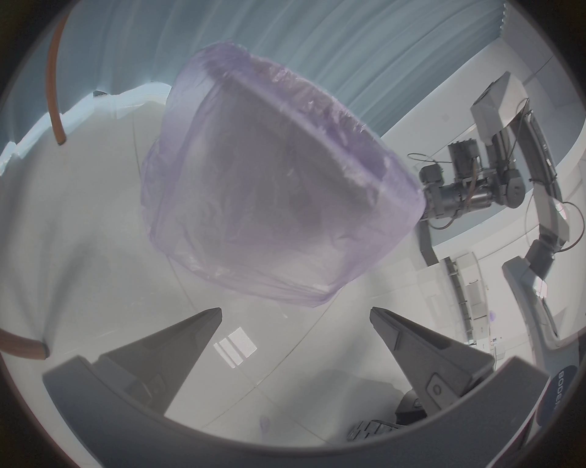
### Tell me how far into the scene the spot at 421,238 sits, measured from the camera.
approximately 42.8 inches

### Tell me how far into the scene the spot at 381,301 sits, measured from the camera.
approximately 16.9 inches

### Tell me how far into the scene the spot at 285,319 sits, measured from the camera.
approximately 10.0 inches

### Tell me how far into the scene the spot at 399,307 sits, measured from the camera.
approximately 18.7 inches

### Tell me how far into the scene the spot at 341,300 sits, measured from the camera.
approximately 13.5 inches

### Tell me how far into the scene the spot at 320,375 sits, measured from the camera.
approximately 9.0 inches

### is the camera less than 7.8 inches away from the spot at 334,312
nope

